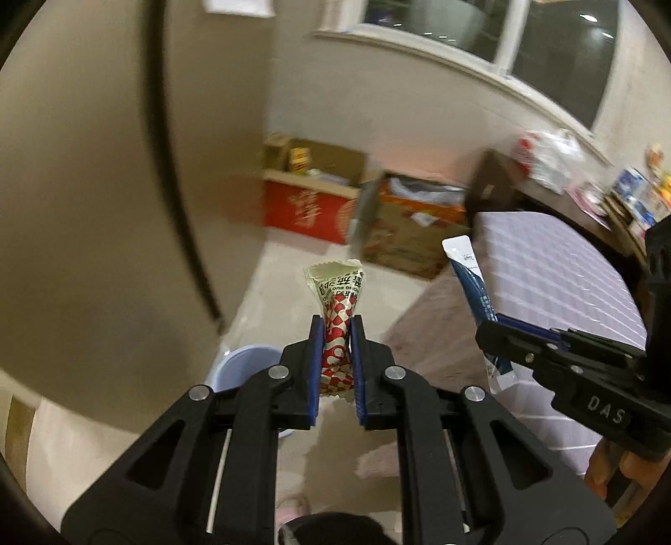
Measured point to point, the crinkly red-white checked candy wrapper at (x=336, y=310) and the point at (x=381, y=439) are 82.9 cm apart.
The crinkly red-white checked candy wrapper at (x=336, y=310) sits 11.8 cm from the camera.
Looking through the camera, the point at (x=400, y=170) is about 115.5 cm away.
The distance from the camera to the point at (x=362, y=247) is 127.6 cm.
